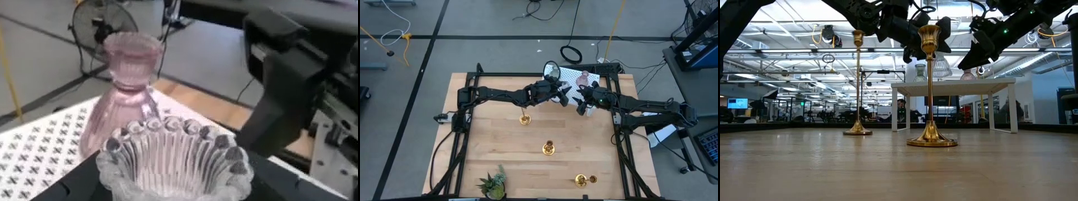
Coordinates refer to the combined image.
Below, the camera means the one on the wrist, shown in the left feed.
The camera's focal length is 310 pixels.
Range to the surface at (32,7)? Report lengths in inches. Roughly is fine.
136 in
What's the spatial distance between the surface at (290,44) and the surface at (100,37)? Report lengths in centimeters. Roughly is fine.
223 cm
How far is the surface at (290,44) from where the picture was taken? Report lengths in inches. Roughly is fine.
7 in
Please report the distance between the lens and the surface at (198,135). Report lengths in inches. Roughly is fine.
4 in
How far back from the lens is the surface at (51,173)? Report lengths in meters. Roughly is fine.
0.21 m
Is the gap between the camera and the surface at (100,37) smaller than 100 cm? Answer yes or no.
No
